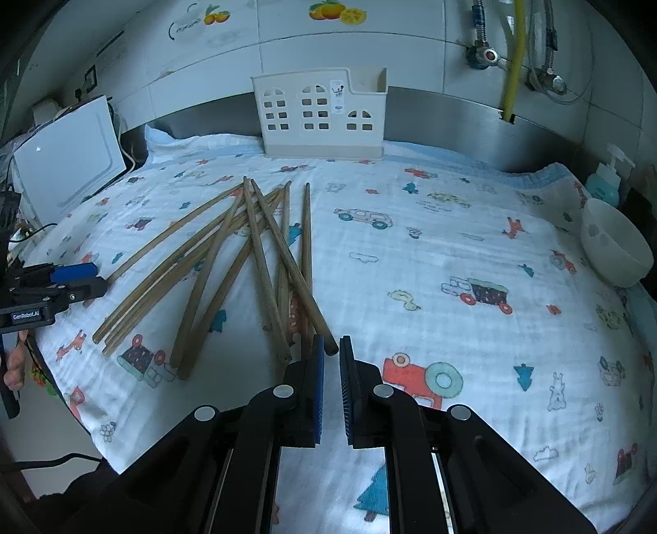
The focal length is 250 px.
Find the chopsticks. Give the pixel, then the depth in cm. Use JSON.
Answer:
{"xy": [228, 282], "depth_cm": 17.6}

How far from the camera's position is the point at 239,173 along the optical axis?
0.330m

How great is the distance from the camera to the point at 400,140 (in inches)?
15.01

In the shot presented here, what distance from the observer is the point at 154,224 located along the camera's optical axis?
251mm

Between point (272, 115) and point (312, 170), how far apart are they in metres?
0.119

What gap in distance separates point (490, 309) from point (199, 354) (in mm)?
196

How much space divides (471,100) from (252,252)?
0.429m

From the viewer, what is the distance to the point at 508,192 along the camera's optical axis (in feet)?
0.911

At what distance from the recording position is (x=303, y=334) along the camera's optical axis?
0.484 feet

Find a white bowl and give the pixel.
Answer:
[616,251]

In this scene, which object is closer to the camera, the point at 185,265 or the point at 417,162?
the point at 185,265

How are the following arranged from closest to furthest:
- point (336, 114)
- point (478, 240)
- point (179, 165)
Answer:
point (478, 240)
point (336, 114)
point (179, 165)

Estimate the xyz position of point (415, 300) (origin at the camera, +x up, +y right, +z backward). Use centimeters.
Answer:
(-1.4, 5.8, -16.0)

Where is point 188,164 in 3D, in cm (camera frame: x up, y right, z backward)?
(22.6, -27.3, -40.5)

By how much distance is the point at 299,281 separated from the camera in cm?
16.8

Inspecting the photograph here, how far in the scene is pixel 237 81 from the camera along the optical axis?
0.368 meters

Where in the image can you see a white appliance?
(70, 160)

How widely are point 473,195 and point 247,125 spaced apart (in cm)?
42.5

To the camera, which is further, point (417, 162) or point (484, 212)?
point (417, 162)

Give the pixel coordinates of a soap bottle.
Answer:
[608,181]

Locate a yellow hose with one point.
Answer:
(516, 59)

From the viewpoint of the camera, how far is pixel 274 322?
150mm
